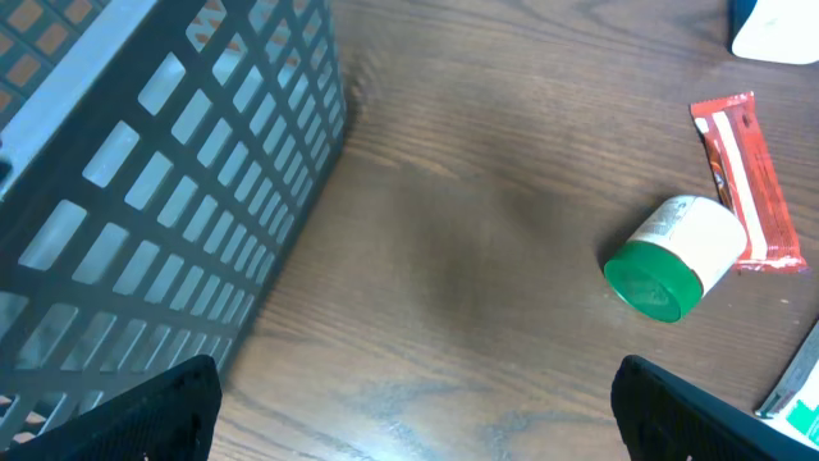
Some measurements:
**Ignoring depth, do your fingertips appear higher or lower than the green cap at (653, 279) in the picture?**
lower

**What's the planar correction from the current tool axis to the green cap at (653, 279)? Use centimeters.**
right: 17.4 cm, down: 9.1 cm

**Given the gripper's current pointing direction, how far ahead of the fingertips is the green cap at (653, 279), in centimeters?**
18.3 cm

